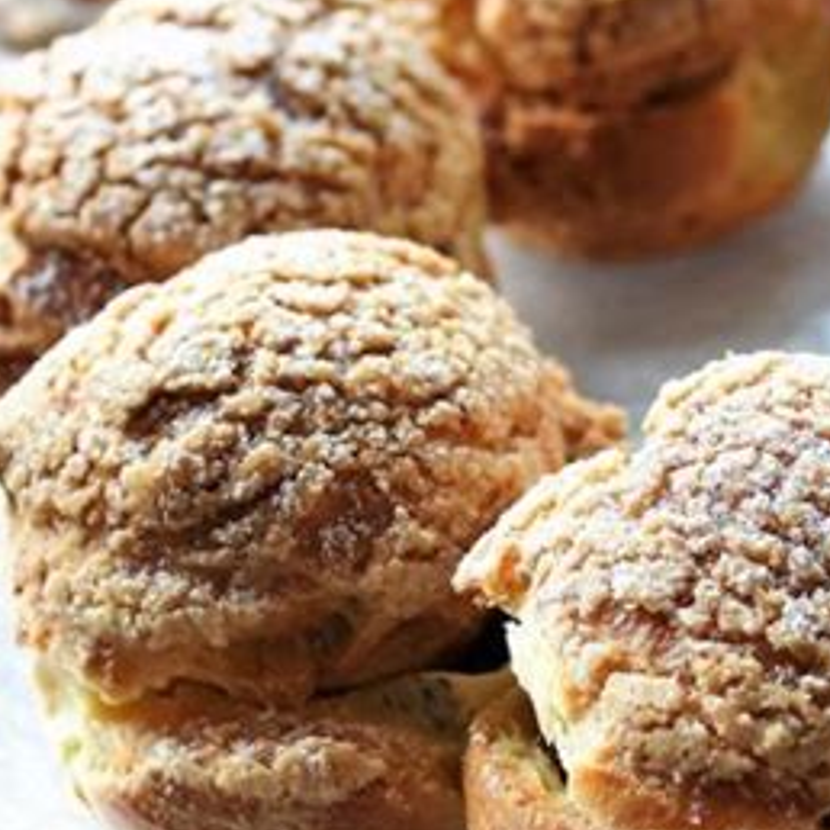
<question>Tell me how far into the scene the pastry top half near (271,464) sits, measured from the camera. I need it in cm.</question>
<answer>46.3</answer>
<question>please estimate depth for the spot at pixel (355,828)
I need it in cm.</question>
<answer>46.1</answer>
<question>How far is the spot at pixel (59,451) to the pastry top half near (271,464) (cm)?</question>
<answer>2.4</answer>
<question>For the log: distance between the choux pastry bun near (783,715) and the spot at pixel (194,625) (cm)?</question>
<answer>6.7</answer>
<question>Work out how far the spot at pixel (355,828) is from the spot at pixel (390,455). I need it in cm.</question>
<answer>3.8</answer>
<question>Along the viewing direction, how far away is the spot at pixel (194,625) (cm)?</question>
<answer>45.9</answer>
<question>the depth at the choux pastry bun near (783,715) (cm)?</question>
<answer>42.7</answer>
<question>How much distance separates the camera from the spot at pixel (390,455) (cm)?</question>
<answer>46.7</answer>
